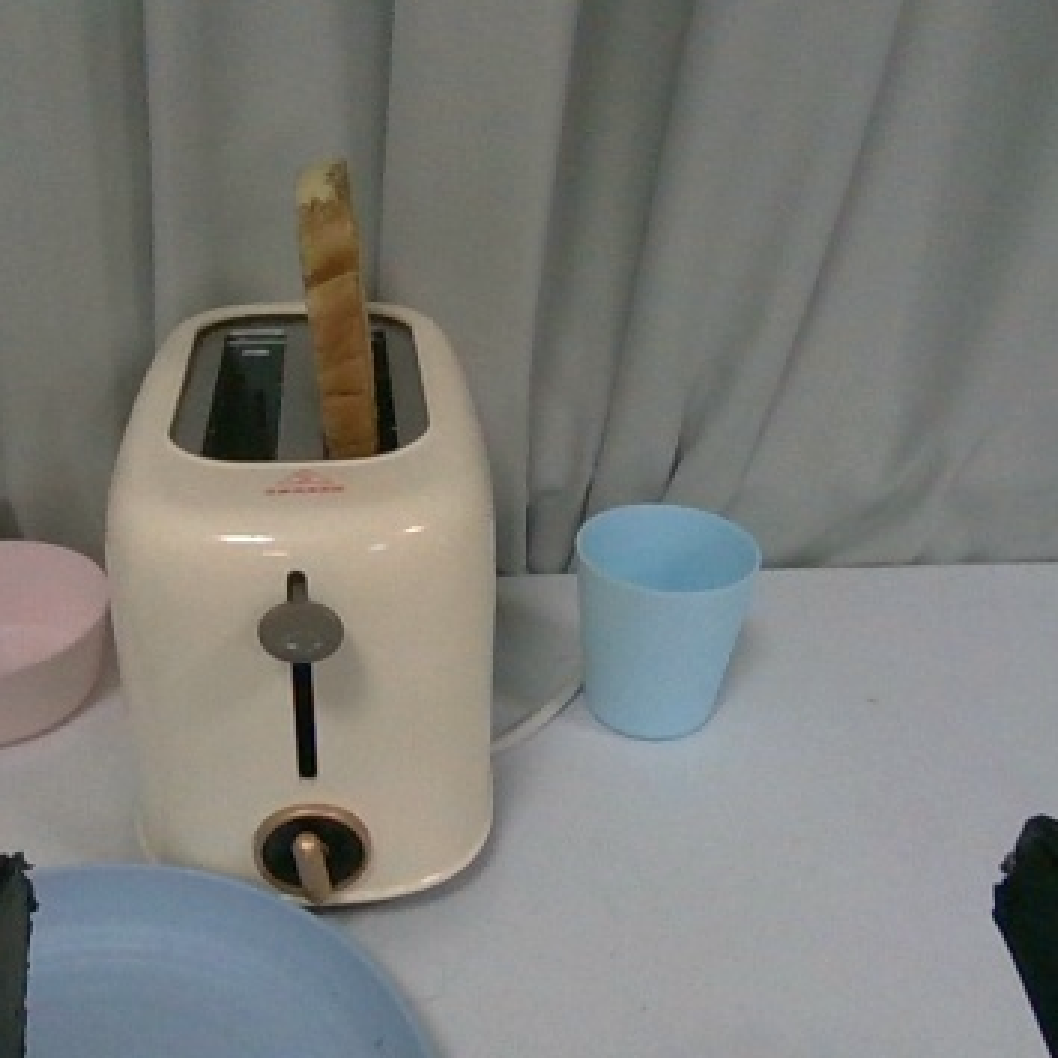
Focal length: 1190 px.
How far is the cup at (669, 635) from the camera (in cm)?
53.3
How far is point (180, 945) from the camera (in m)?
0.42
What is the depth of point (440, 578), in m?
0.37
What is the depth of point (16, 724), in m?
0.51
